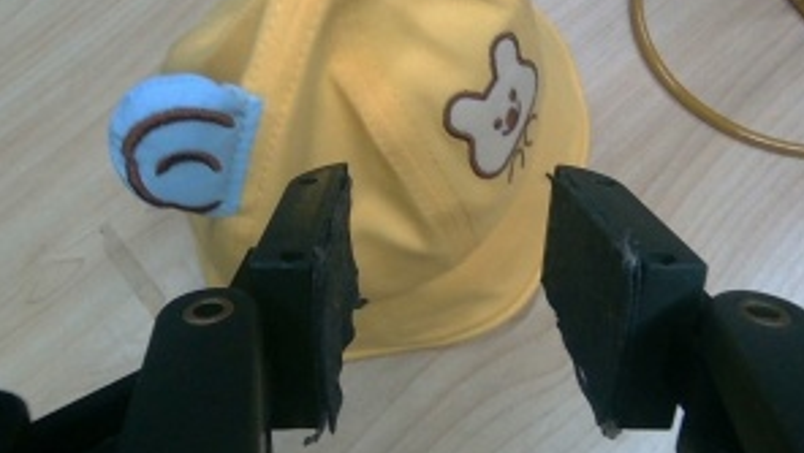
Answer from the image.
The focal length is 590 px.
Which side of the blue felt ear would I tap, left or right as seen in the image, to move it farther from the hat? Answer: right
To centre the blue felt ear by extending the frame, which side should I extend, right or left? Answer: left
